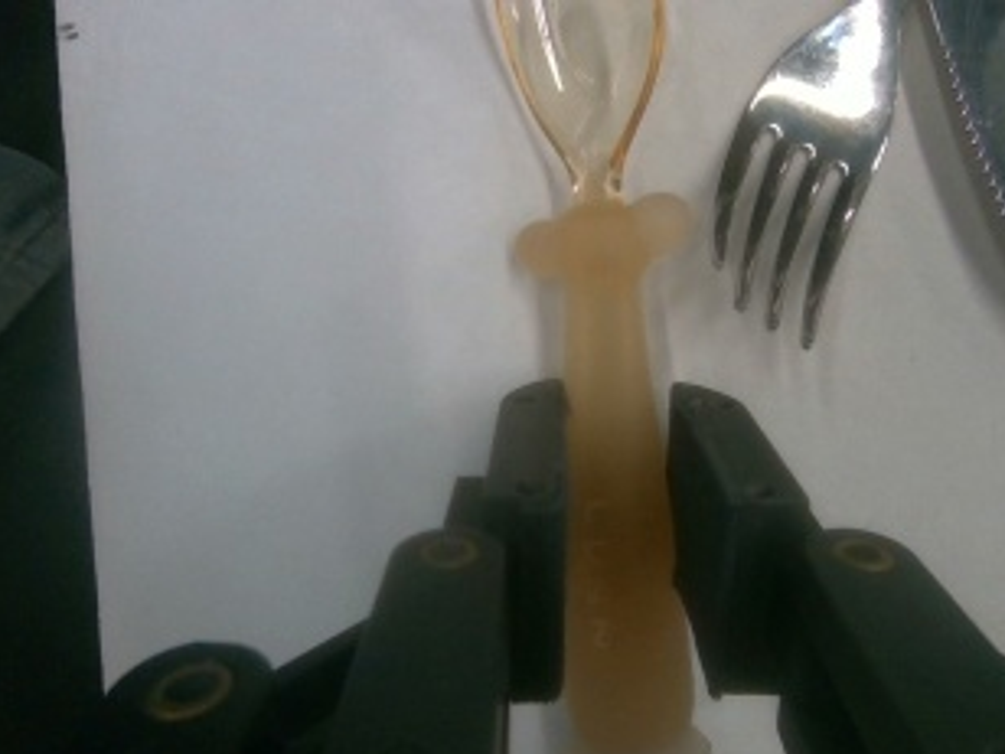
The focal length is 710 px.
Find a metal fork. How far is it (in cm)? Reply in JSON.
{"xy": [820, 106], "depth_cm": 12.1}
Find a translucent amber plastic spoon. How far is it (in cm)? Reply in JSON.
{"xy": [582, 44], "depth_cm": 12.0}
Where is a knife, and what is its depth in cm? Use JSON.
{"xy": [993, 79], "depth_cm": 11.7}
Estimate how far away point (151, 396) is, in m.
0.108
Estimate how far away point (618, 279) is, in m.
0.094
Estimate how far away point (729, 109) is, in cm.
12.1
